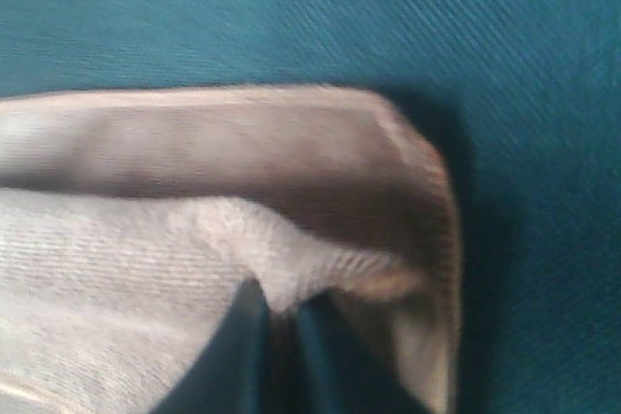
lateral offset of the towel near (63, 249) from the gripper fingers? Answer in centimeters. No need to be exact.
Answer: left 6 cm
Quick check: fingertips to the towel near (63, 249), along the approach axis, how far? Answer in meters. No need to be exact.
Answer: 0.07 m
